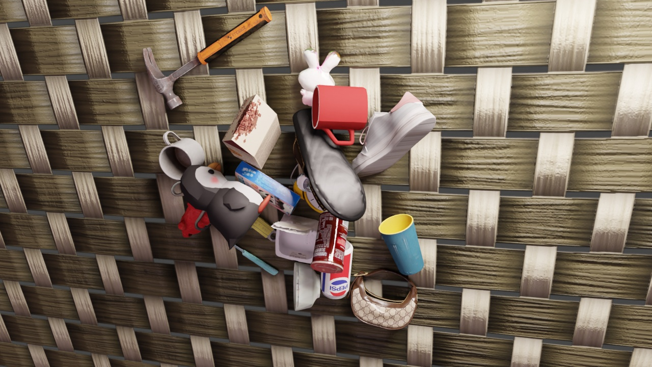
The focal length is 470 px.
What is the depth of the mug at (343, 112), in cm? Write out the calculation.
Edge pixels: (341, 86), (341, 145)
Physical span parallel to the image plane ≈ 11.9 cm
Apparent span = 145 − 86 = 59 px
Distance from the camera = focal length × physical span / apparent span = 470 × 11.9 / 59 = 94.8 cm
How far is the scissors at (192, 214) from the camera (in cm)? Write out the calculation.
Edge pixels: (210, 163), (196, 234)
Physical span parallel to the image plane ≈ 16.9 cm
Apparent span = √((210 − 196)² + (234 − 163)²) = 72 px
Distance from the camera = focal length × physical span / apparent span = 470 × 16.9 / 72 = 110.3 cm
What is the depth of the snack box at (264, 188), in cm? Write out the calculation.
Edge pixels: (235, 169), (295, 206)
Physical span parallel to the image plane ≈ 16.0 cm
Apparent span = √((295 − 235)² + (206 − 169)²) = 70 px
Distance from the camera = focal length × physical span / apparent span = 470 × 16.0 / 70 = 107.4 cm
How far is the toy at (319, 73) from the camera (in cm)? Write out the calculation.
Edge pixels: (316, 51), (304, 104)
Physical span parallel to the image plane ≈ 11.1 cm
Apparent span = √((316 − 304)² + (104 − 51)²) = 54 px
Distance from the camera = focal length × physical span / apparent span = 470 × 11.1 / 54 = 96.6 cm
